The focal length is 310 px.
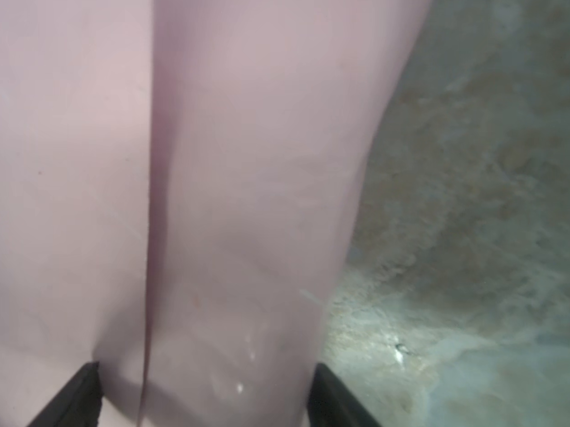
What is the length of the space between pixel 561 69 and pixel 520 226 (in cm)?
4.6

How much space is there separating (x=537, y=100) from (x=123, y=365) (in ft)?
0.561

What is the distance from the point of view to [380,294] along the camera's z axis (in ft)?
0.464

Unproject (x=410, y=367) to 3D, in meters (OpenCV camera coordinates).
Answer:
(0.048, 0.059, 0.144)

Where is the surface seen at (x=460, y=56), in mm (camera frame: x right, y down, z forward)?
(56, -50, 121)

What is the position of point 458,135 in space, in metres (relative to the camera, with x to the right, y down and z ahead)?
(0.057, -0.026, 0.126)

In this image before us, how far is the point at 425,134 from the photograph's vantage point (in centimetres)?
12.7

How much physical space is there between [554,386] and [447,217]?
0.062 m

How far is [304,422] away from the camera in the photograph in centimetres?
14.1

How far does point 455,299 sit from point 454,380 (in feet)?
0.101

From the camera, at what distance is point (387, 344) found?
144mm

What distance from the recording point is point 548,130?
120 millimetres

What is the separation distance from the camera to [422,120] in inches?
5.00

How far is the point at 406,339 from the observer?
0.466 feet

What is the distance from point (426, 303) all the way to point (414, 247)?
21 millimetres

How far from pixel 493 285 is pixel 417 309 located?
2.5 cm

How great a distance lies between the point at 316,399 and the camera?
9.5 centimetres

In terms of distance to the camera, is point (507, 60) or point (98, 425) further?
point (507, 60)

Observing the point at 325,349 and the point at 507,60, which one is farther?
the point at 325,349

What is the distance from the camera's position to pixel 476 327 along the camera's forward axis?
0.135 meters

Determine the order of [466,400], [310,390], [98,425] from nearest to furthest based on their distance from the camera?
[98,425]
[310,390]
[466,400]

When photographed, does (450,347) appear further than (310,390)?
Yes

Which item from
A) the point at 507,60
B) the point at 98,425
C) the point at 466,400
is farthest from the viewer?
the point at 466,400
